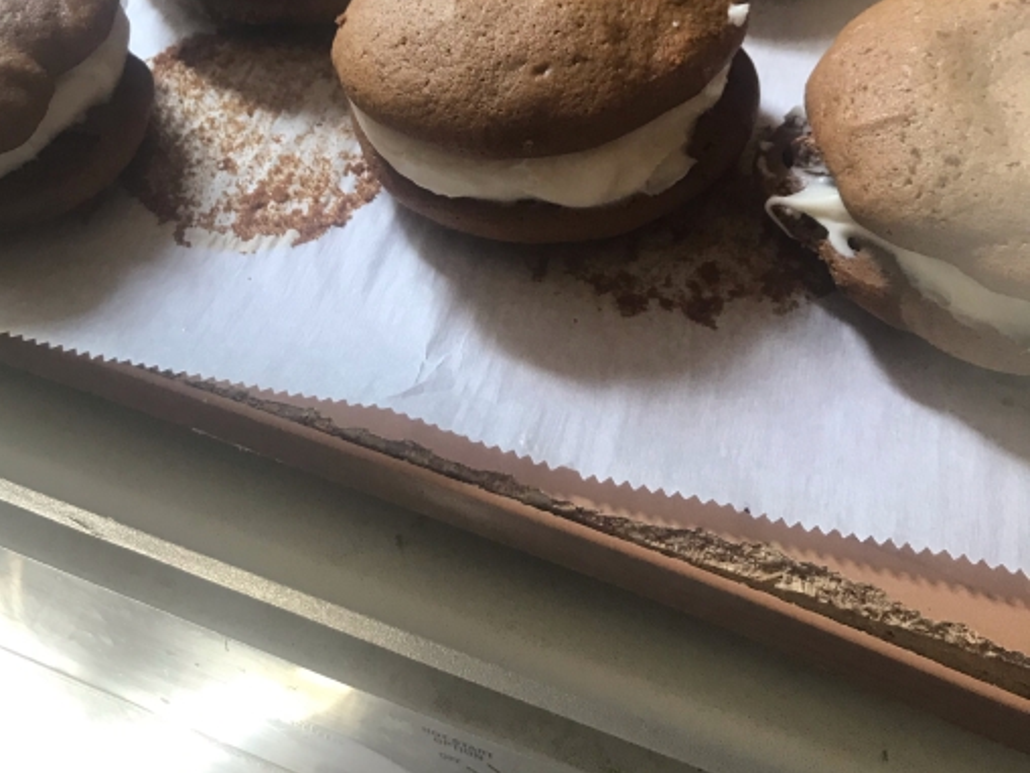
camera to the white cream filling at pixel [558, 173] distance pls 12.6 in
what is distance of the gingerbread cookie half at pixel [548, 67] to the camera 12.3 in
